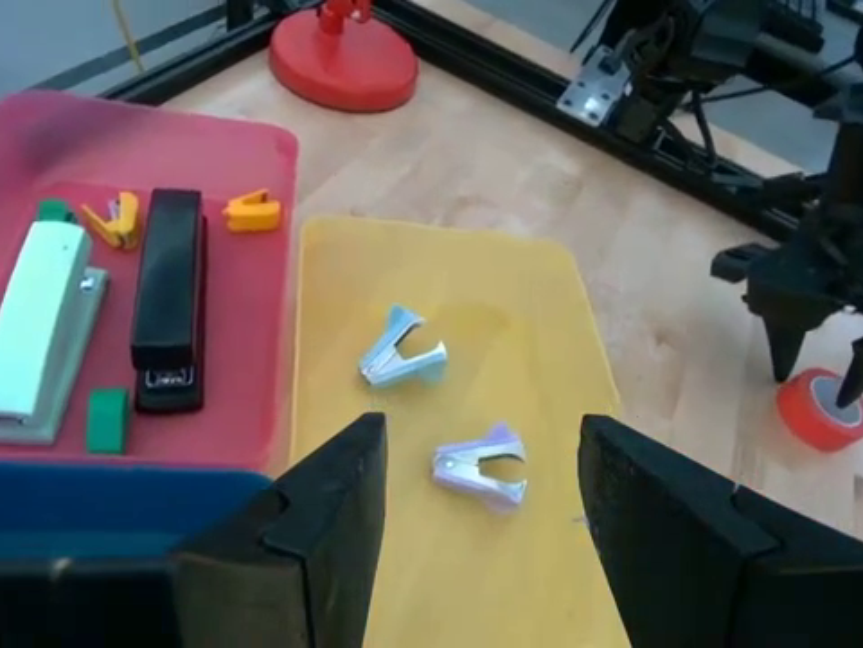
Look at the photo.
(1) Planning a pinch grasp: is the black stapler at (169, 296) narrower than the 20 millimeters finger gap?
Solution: nope
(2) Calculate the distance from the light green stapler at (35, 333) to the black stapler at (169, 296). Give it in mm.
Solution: 67
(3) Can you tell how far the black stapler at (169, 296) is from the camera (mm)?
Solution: 317
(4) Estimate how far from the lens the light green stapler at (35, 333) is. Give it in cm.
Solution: 29.5
